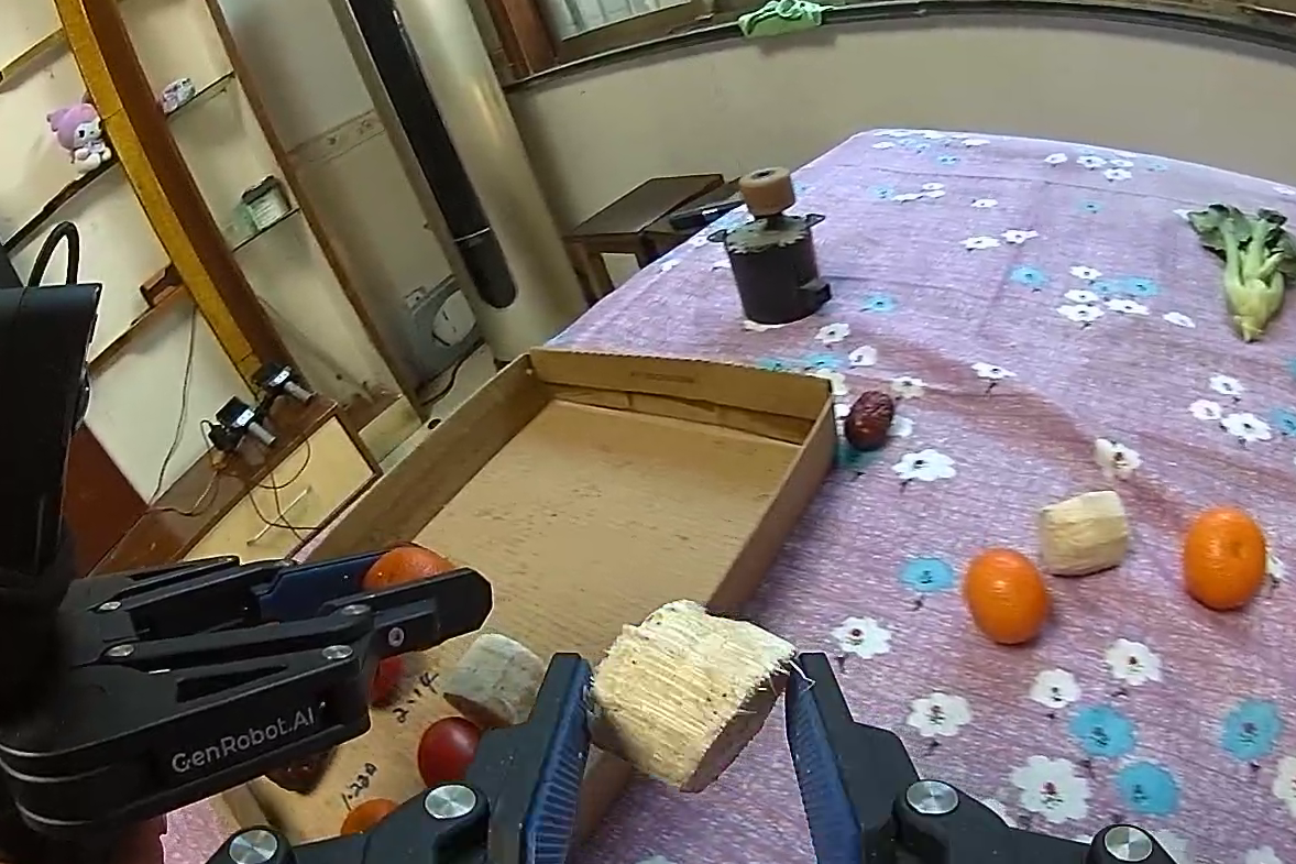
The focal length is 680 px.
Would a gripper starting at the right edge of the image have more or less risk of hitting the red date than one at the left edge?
More.
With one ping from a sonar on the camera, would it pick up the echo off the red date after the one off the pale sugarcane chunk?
Yes.
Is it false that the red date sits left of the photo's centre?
Yes.
